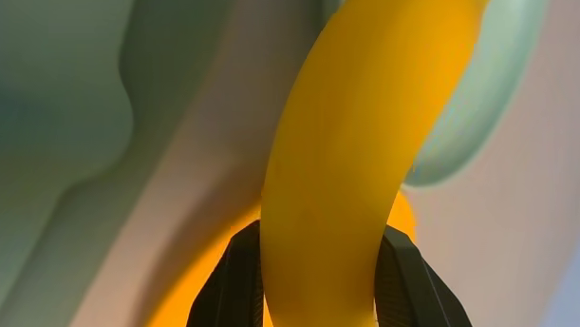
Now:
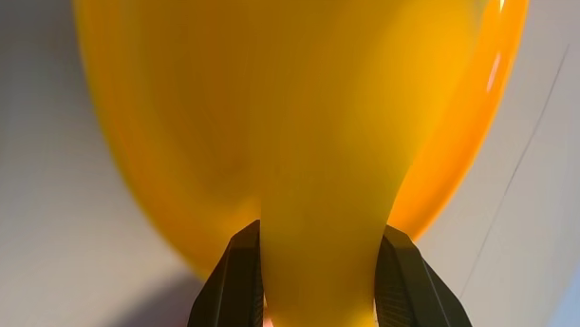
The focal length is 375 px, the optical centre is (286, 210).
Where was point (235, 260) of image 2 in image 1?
on the gripper
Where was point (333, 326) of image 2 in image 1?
moved
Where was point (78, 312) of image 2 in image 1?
out of view
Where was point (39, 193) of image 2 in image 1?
out of view
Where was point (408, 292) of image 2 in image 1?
on the gripper
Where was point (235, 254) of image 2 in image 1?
on the gripper
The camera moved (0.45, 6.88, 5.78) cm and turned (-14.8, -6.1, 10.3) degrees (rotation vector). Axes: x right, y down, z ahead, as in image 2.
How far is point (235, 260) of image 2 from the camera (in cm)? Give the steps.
In image 1: it moves with the camera, so can't triangulate
Depth ≈ 9.8 cm
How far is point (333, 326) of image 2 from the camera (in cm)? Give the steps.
In image 1: it moved, so can't triangulate
Depth ≈ 10.7 cm
